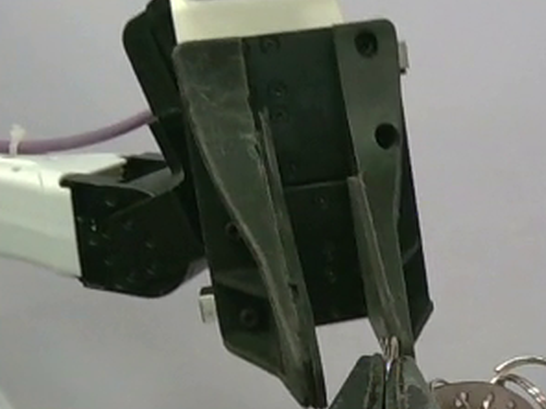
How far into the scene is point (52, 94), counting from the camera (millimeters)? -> Depth: 731 millimeters.
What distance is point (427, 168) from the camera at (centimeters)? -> The depth is 79.4 centimeters.
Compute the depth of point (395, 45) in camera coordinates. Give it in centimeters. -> Estimated at 23.7 centimeters.
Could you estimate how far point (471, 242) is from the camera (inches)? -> Around 32.4 inches.
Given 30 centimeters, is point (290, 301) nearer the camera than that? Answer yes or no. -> Yes.
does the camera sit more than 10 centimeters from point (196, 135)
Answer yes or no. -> Yes.
